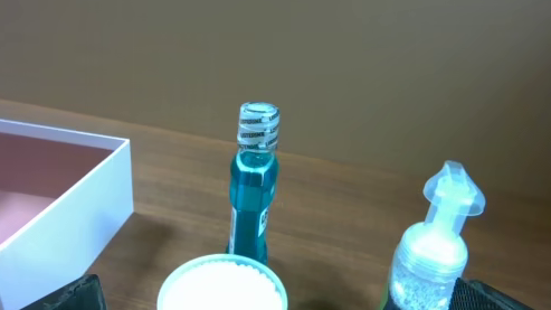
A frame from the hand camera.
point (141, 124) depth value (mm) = 672
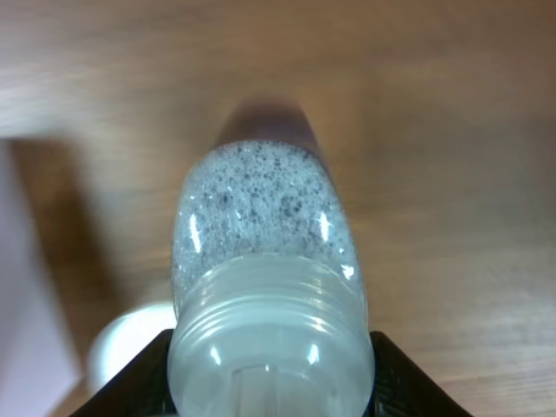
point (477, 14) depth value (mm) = 238
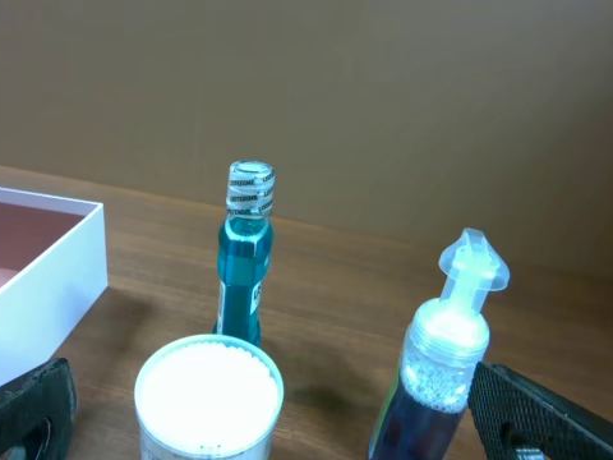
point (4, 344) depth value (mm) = 256
